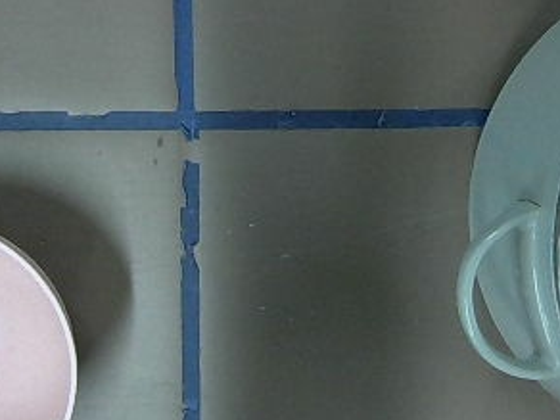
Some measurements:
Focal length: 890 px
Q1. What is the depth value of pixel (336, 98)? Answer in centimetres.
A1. The camera is 47.5 centimetres from pixel (336, 98).

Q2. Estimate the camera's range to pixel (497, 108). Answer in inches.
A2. I'd say 17.9 inches.

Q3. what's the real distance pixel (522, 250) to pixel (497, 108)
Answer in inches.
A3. roughly 4.0 inches

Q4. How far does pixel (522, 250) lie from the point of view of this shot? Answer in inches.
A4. Somewhere near 14.9 inches.

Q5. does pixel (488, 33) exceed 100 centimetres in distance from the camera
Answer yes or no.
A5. No

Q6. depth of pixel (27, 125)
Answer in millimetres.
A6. It's 465 millimetres away.

